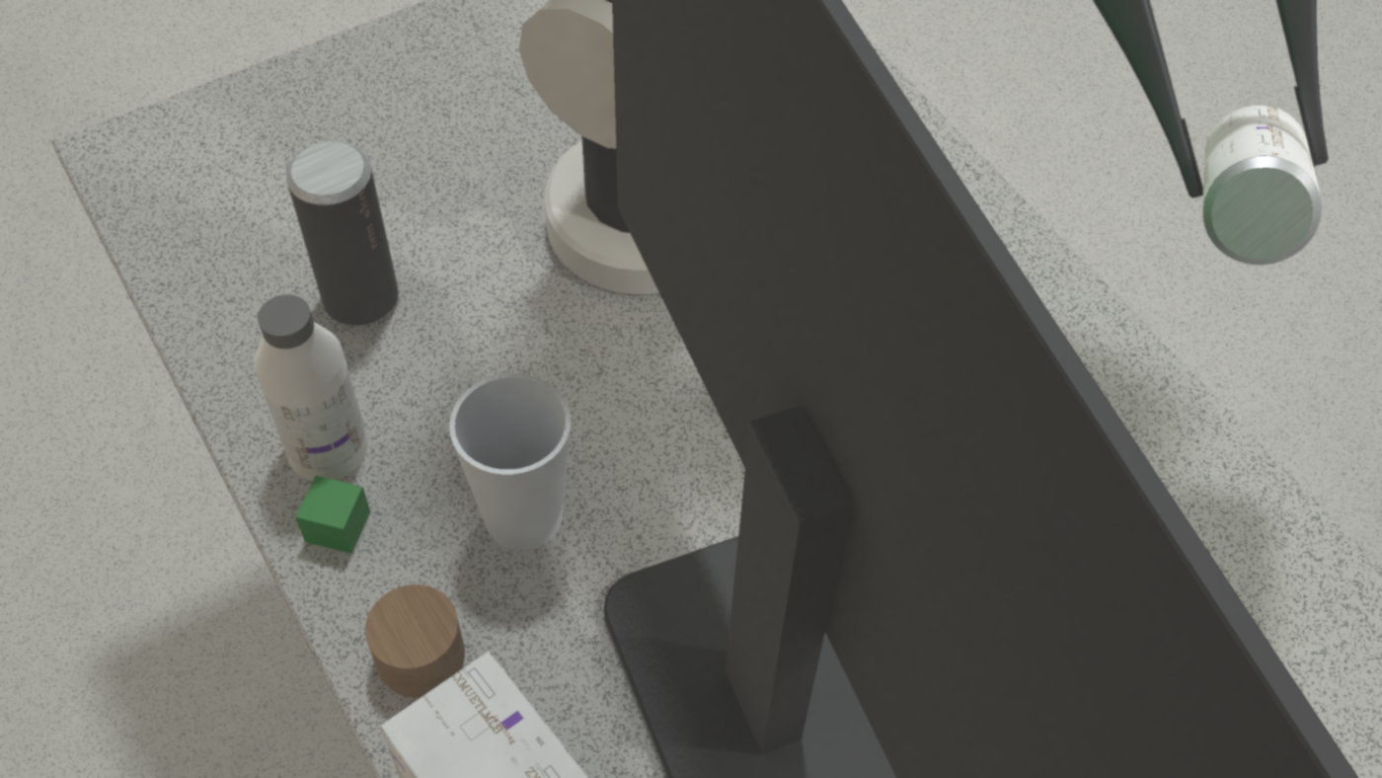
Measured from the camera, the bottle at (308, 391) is 893 mm away.
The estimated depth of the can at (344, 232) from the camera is 960 mm.
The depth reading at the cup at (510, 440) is 936 mm.
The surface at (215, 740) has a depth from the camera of 1537 mm.
